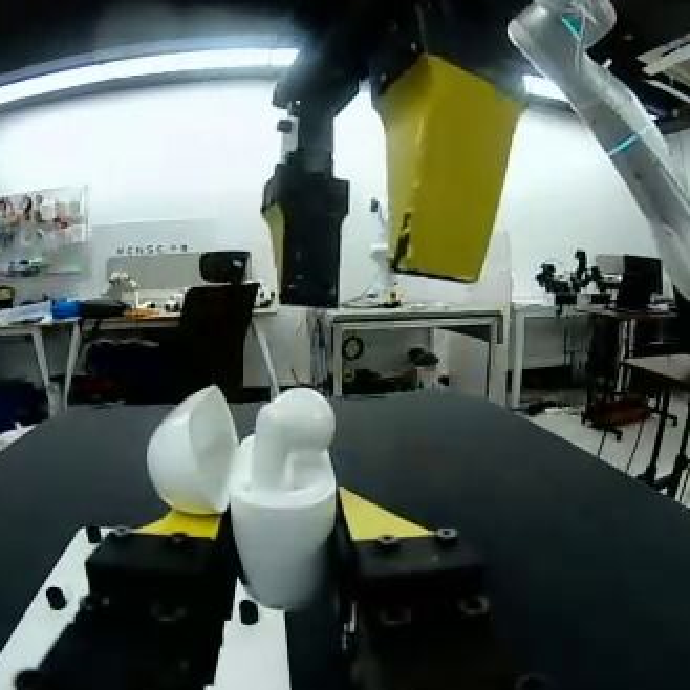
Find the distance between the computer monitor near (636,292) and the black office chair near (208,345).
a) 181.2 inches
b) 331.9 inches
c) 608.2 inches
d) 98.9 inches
d) 98.9 inches
